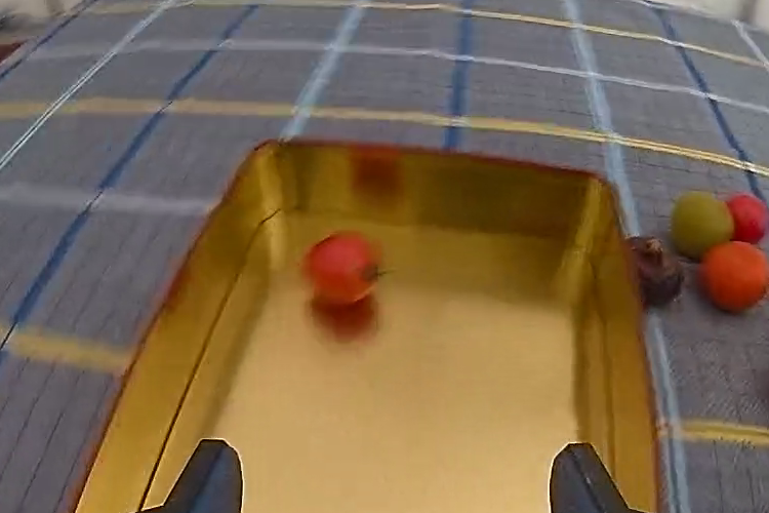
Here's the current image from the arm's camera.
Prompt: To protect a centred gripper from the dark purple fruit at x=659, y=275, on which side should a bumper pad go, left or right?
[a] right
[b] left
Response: [a] right

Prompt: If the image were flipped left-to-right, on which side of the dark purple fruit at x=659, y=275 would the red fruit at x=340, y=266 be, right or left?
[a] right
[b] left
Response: [a] right

